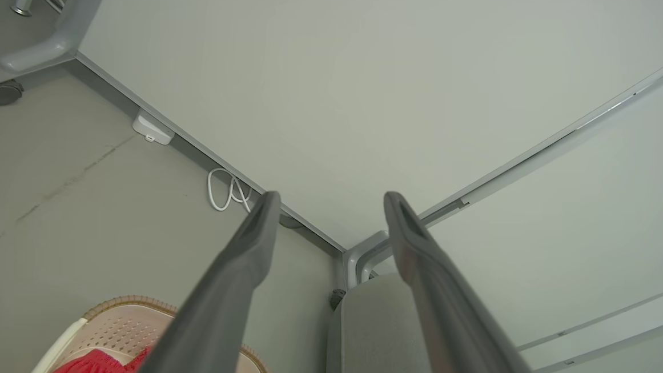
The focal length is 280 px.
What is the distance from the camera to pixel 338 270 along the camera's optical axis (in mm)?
1034

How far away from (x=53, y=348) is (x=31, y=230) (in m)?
0.296

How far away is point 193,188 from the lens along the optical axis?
753 millimetres

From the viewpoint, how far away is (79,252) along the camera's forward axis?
0.485 m

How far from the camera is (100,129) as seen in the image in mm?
640

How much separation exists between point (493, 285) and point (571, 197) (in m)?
0.473

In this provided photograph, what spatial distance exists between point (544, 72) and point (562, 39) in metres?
0.074

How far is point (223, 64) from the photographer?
0.627 metres

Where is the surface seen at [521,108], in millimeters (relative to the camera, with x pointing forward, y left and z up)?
(670, -478, 196)

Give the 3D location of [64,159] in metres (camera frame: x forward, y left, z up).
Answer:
(0.546, 0.528, 0.053)

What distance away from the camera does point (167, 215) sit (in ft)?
2.139

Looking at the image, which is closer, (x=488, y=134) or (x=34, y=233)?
(x=34, y=233)

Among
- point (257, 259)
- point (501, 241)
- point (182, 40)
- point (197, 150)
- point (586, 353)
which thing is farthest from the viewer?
point (586, 353)

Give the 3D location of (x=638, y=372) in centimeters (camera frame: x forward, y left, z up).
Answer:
(102.1, -125.9, -76.9)

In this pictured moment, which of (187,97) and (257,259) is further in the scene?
(187,97)

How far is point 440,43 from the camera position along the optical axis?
0.588 m

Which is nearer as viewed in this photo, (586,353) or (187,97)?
(187,97)

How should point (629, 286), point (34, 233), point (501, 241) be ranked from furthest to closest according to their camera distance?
point (629, 286)
point (501, 241)
point (34, 233)

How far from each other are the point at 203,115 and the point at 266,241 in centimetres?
71.2

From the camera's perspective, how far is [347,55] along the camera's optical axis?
0.608 metres

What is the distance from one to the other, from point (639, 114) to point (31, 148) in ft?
4.525

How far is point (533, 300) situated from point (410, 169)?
3.007ft

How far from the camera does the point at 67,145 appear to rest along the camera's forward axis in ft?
1.857
